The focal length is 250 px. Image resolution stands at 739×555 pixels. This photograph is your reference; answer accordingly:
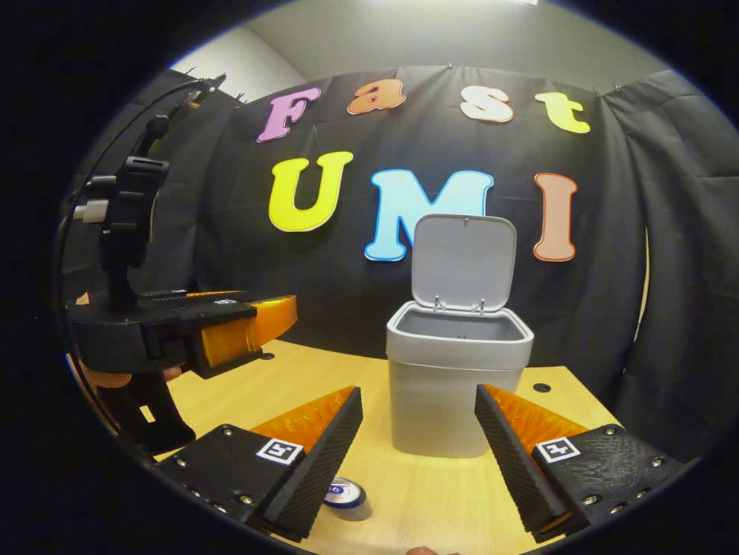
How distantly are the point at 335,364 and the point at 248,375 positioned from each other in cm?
26.8

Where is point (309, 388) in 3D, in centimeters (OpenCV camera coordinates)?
(-16.2, 30.8, 54.1)

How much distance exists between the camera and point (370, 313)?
28.51 inches

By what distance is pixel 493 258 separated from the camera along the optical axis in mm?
399

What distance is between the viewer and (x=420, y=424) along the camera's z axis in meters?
0.298

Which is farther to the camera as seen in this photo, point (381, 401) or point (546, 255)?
point (546, 255)

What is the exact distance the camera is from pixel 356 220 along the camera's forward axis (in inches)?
27.62

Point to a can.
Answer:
[346,493]

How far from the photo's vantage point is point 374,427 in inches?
15.75

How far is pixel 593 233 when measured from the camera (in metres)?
0.496

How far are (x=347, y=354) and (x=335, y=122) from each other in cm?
92.4

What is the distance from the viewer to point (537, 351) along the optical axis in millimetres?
600

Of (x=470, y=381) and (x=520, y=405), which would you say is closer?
(x=520, y=405)

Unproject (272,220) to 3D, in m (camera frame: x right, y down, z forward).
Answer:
(-0.345, -0.222, 0.780)

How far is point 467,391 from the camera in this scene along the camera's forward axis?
266mm

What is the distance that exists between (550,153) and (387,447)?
0.973m

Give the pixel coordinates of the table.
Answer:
(454, 493)

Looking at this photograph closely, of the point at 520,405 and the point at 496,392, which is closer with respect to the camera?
the point at 520,405

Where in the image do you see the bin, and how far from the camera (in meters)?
(454, 385), 0.270 meters

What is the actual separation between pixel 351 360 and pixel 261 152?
3.138 ft
